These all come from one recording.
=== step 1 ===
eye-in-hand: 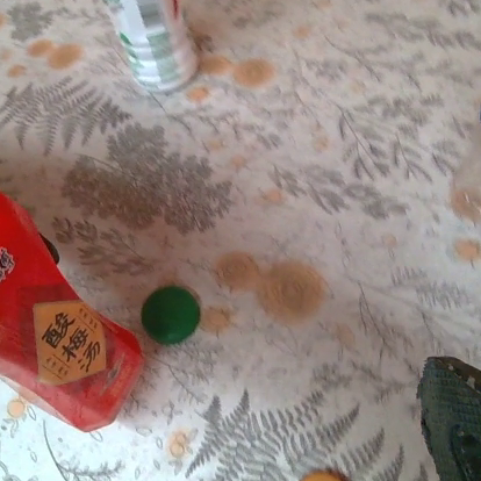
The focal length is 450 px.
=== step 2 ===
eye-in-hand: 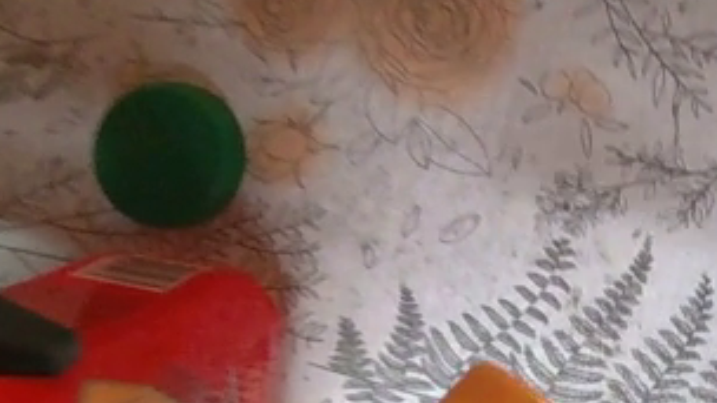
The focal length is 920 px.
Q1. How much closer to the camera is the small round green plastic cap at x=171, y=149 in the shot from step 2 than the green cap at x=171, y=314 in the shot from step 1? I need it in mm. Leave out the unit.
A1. 63

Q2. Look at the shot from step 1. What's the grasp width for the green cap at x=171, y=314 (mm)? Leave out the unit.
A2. 41

